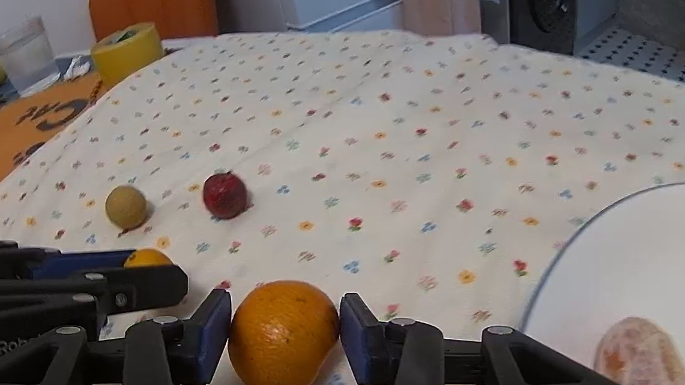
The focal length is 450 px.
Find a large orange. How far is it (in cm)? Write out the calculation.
Location: (286, 324)
Endpoints: (236, 310), (323, 360)
Size in the image = √((323 − 236)² + (360 − 310)²) = 100 px
Physical size ≈ 3.0 cm
Distance from the camera = focal length × physical size ÷ size in the image = 450 × 3.0 ÷ 100 = 13.5 cm
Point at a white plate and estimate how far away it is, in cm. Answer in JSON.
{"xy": [666, 257], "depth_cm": 13.1}
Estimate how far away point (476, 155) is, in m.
0.24
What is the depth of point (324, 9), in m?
0.93
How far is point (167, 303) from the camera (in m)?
0.18
